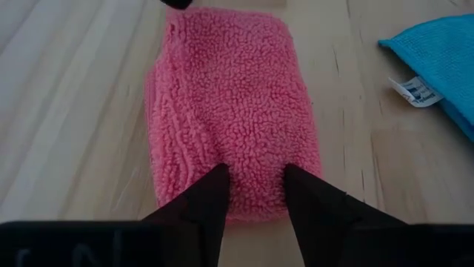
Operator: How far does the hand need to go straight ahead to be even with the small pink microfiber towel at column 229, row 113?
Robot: About 10 millimeters
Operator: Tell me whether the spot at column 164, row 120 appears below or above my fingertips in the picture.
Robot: Above
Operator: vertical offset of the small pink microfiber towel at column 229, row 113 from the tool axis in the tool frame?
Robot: Up: 27 millimeters
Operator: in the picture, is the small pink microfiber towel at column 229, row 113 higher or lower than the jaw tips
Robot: Higher
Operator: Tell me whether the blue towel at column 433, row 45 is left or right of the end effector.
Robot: Right
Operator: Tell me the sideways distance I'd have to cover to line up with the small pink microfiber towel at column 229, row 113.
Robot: Left: 14 millimeters
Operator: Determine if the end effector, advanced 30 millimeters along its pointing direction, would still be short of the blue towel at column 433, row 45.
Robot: Yes
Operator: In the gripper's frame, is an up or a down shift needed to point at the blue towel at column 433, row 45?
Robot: Up
